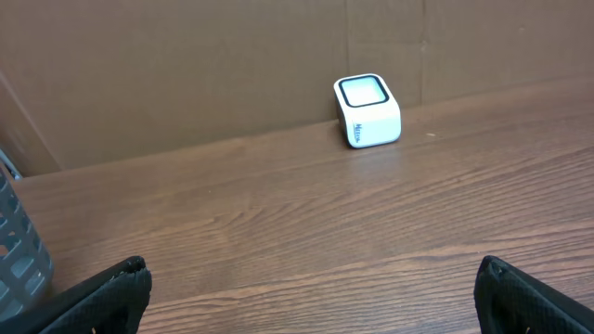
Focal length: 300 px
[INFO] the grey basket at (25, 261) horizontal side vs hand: left
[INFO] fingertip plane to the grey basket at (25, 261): 12.8 cm
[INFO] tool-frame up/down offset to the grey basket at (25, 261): 11.7 cm down
